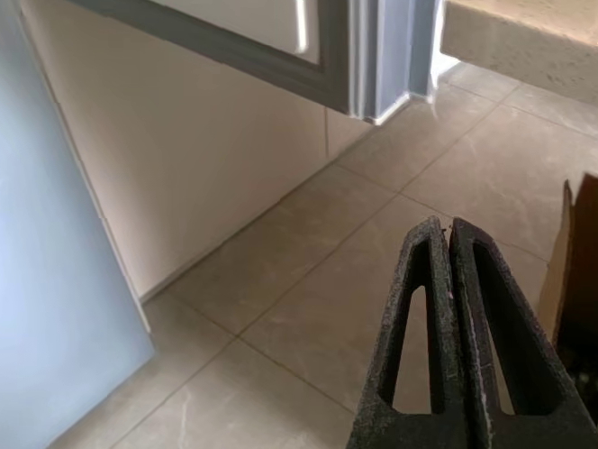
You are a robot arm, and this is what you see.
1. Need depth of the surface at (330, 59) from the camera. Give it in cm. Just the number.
36.7
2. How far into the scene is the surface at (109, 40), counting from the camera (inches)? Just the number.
36.0
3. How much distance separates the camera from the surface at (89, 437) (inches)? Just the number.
42.4
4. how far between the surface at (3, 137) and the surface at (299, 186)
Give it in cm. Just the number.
75.5
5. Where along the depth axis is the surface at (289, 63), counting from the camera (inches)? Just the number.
15.4
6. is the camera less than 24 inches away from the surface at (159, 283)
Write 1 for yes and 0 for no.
0
